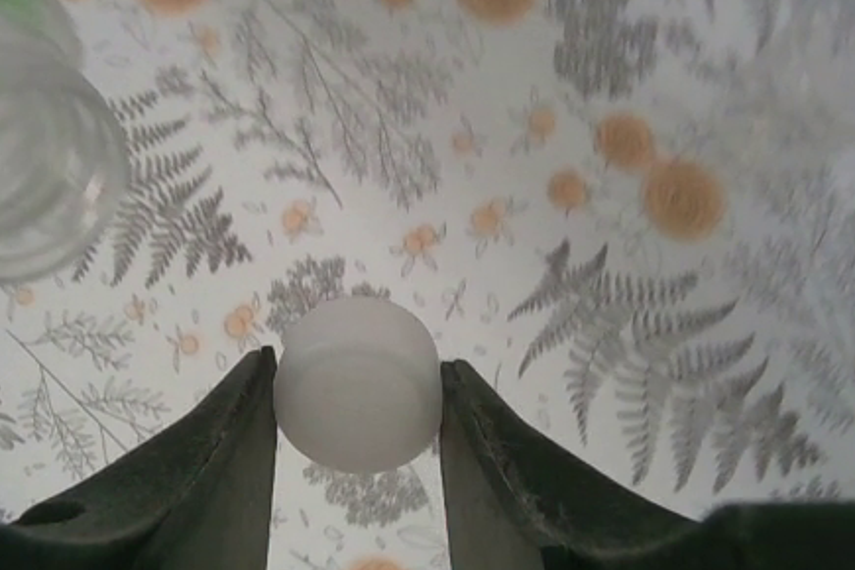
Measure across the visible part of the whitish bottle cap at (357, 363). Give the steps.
True size ≈ 3.4 cm
Endpoints: (357, 297), (357, 474)
Size in the image = 474 - 297 = 177 px
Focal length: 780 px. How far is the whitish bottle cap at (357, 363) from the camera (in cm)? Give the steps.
Depth = focal length · true size / size in the image = 780 · 3.4 / 177 = 15.0 cm
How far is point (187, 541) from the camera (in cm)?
7.3
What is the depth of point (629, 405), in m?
0.366
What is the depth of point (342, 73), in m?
0.403
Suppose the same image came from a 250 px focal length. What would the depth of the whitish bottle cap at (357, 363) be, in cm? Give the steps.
Depth = focal length · true size / size in the image = 250 · 3.4 / 177 = 4.8 cm
